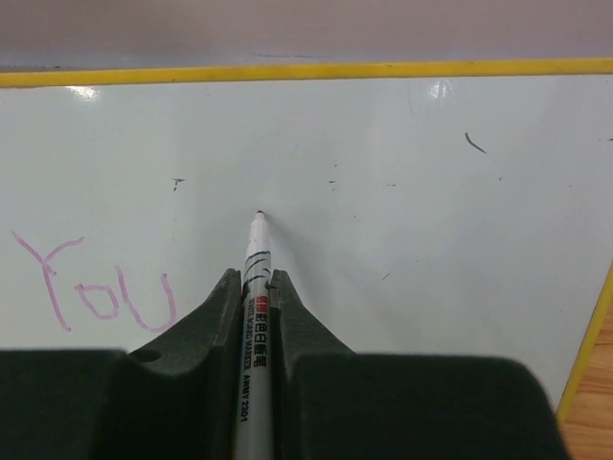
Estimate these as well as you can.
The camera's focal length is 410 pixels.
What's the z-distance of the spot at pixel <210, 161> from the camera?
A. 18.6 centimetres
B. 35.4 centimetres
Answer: A.
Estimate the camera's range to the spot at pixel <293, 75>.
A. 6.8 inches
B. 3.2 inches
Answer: A.
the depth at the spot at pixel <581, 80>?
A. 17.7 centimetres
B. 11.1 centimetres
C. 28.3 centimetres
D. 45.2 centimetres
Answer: A.
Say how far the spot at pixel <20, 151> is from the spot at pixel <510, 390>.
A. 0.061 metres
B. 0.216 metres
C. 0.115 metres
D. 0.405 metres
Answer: B.
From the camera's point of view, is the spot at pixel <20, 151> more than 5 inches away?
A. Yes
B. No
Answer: A.
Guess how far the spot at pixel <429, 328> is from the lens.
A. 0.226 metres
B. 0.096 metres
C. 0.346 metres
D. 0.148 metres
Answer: A.
